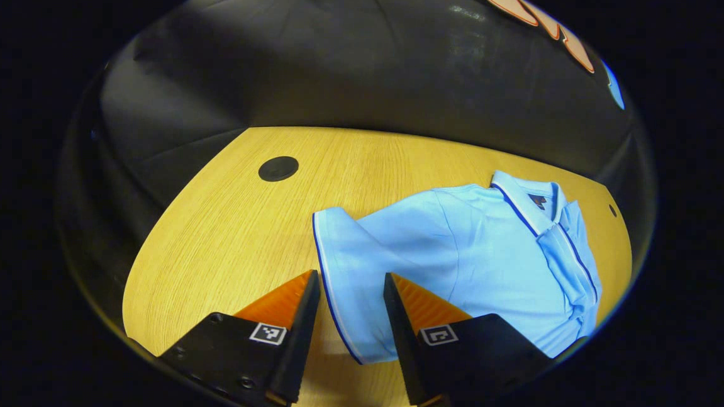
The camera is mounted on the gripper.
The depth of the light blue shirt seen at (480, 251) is 0.158 metres.
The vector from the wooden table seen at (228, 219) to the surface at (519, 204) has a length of 0.333 metres.
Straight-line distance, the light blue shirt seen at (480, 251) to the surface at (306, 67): 0.329 metres.
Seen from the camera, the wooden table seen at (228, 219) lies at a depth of 0.173 metres.
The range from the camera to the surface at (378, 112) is 0.273 metres.
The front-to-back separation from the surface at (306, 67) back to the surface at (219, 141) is 0.092 metres.
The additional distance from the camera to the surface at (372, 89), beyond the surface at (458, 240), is 0.076 metres.
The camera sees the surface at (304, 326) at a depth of 0.084 metres.
